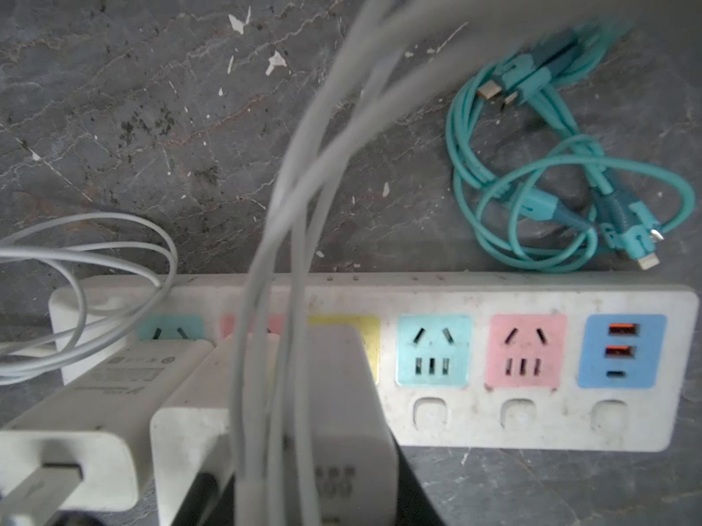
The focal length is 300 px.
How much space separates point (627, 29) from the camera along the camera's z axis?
0.144 metres

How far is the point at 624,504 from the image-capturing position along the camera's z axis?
0.198 meters

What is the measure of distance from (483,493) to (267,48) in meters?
0.271

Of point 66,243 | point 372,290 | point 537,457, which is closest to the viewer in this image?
point 372,290

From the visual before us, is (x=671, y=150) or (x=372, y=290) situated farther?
(x=671, y=150)

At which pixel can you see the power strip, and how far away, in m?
(517, 424), 0.148 m

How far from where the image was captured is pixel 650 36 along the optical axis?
150 mm

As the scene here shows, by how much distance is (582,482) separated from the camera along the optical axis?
0.194 metres

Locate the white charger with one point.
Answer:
[334, 410]

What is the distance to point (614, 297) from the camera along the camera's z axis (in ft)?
0.459

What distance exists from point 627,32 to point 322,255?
6.86 inches

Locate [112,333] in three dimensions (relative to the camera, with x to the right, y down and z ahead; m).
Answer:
(-0.098, 0.027, 0.113)

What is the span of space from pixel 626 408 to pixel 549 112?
0.134 meters

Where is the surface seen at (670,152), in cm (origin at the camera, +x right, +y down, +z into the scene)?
(15.7, -5.1, 16.0)

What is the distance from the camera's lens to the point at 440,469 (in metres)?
0.189

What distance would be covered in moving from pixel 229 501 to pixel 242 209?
125mm

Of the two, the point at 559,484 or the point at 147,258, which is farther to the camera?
the point at 559,484

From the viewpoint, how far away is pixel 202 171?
15.1 centimetres

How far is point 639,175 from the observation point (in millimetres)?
162
